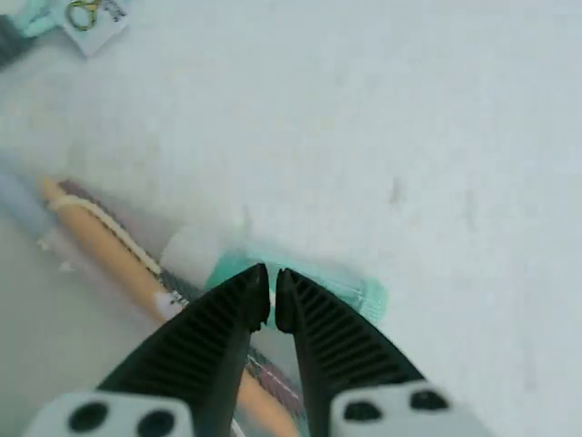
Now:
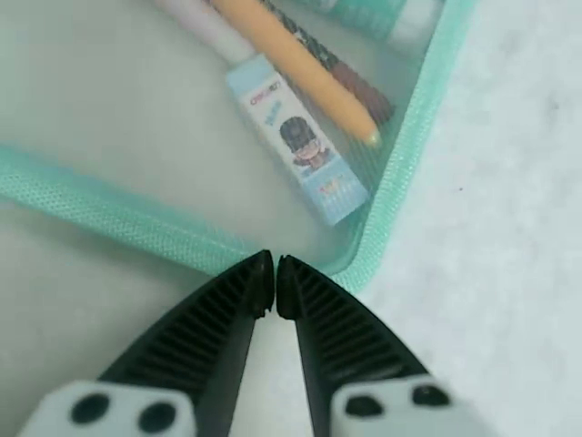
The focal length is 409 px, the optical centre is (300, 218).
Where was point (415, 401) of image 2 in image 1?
on the gripper
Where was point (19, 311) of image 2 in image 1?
out of view
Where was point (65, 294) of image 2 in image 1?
out of view
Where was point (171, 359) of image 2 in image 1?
on the gripper
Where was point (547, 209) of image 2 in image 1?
hidden
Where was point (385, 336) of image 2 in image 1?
on the gripper
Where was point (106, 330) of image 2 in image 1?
out of view
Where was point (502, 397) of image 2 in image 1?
out of view
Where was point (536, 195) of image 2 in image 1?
hidden
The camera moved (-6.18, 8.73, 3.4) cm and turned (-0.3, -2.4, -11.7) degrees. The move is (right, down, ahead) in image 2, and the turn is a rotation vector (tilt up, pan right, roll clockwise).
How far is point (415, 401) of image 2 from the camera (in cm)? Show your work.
Same point in image 1: it moves with the camera, so can't triangulate
Depth ≈ 7.7 cm
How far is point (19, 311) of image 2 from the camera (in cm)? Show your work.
Same point in image 1: out of view, so can't triangulate
Depth ≈ 14.3 cm
